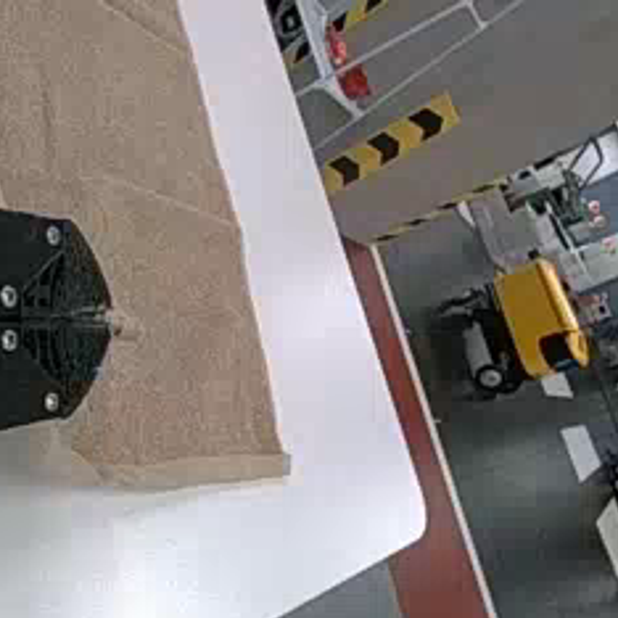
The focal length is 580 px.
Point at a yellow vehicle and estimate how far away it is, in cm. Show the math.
Position in the image: (524, 336)
Opposite edges: (500, 275), (536, 377)
Span in pixels = sqrt((536 - 500)^2 + (377 - 275)^2) = 108 px
Physical span ≈ 74.5 cm
Depth = focal length * physical span / span in pixels = 580 * 74.5 / 108 = 400.1 cm
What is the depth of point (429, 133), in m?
2.24
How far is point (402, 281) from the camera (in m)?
3.56
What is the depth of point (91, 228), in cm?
35.1
